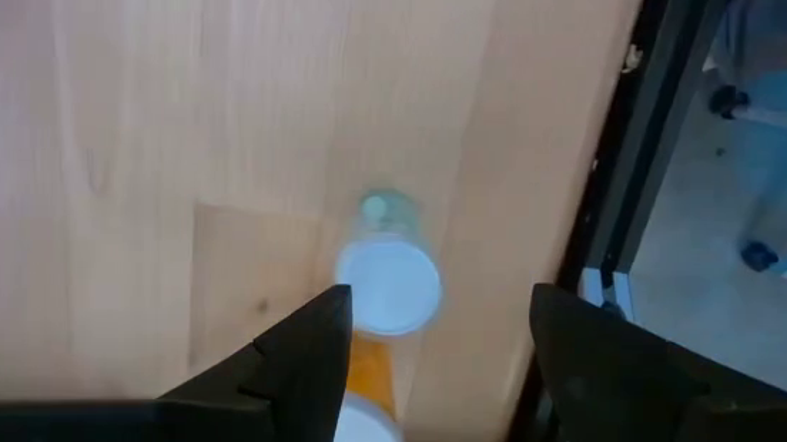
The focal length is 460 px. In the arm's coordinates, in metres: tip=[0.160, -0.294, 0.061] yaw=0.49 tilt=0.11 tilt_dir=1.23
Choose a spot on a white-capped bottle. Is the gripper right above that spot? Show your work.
White-capped bottle: pixel (391, 283)
Spot straight below the gripper: (431, 289)
Offset right in the image ≈ -0.010 m
Offset up in the image ≈ 0.002 m
Image right, in the arm's axes = (cos(yaw), sin(yaw)) = (cos(0.49), sin(0.49)) = (0.882, 0.471)
Image up, in the arm's axes = (-sin(yaw), cos(yaw)) = (-0.471, 0.882)
Move = offset right * image right + offset up * image up = -0.010 * (0.882, 0.471) + 0.002 * (-0.471, 0.882) = (-0.010, -0.003) m
New position = tip + move = (0.160, -0.294) + (-0.010, -0.003) = (0.150, -0.297) m
Length of the move = sqrt((-0.010)^2 + (-0.003)^2) = 0.010 m
Lined up (within 0.02 m)? 0.010 < 0.02, so yes
